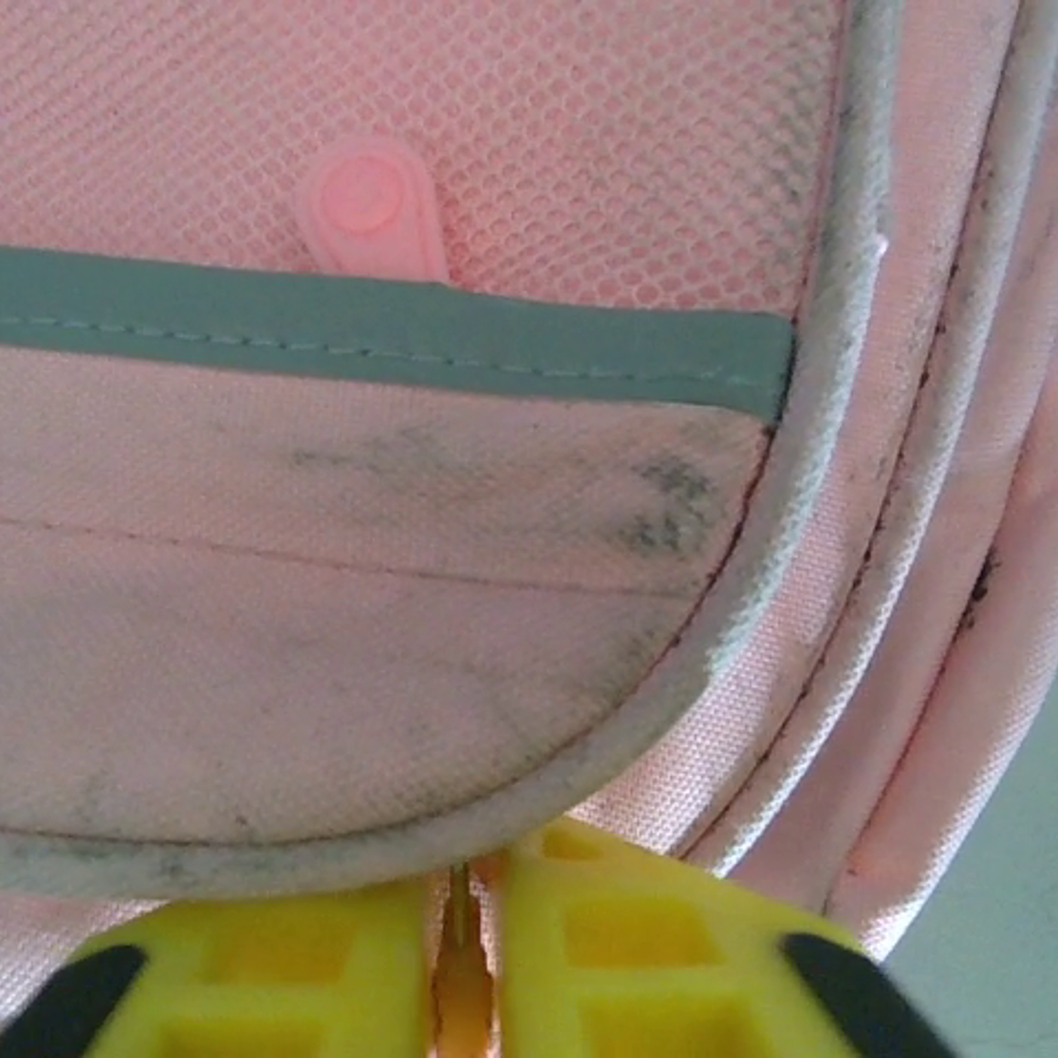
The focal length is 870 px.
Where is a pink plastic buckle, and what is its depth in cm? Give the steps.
Position in the image: (366, 208)
Edges: (296, 209), (435, 209)
Size in the image = 435 - 296 = 139 px
True size ~ 1.4 cm
Depth = focal length * true size / size in the image = 870 * 1.4 / 139 = 8.8 cm
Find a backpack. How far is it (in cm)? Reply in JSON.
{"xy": [342, 441], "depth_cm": 8.2}
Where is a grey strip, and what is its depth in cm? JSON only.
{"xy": [73, 303], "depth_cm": 8.5}
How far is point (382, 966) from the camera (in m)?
0.061
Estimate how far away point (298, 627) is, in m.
0.078
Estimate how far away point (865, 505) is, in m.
0.117
